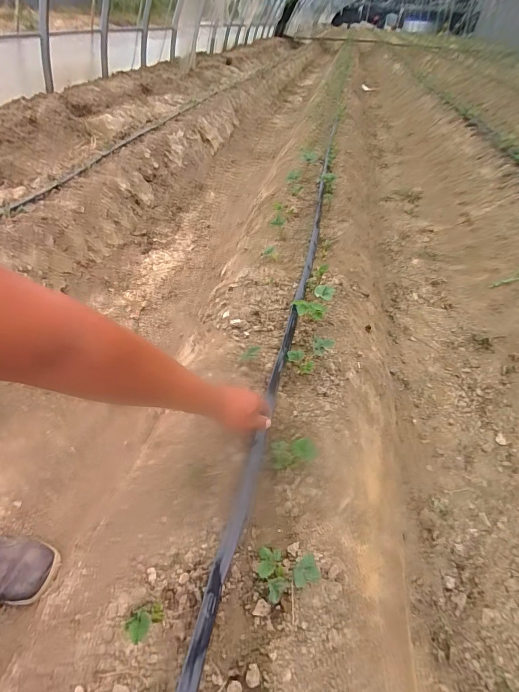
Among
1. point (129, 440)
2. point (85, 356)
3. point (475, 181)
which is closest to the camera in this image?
point (85, 356)

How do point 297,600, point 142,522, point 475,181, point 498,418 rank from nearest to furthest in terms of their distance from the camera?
point 297,600, point 142,522, point 498,418, point 475,181

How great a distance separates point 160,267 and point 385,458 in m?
1.398

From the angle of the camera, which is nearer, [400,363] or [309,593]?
[309,593]

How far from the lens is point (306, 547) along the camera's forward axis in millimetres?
538

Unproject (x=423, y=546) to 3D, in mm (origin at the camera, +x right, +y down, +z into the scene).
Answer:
(398, 486, 815)

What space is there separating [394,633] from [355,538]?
0.487ft

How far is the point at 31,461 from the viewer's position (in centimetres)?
95.0

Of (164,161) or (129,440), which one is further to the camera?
(164,161)

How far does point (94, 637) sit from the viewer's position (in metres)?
0.445

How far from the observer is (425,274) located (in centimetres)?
173.2

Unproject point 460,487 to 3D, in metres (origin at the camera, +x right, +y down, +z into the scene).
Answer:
(0.554, 0.390, 0.925)

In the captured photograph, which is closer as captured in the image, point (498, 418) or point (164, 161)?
point (498, 418)

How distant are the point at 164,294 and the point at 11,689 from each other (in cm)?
129.4

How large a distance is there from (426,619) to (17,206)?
6.526ft

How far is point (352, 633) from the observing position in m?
0.488

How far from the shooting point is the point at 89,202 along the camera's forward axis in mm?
1663

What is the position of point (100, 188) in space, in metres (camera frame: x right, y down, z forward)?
(-0.844, -0.835, 1.781)

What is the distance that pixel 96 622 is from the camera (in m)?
0.459

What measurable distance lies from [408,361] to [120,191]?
1.737 m

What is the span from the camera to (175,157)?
2403 millimetres

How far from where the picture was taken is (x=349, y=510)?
624 millimetres

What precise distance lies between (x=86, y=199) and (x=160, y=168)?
847mm
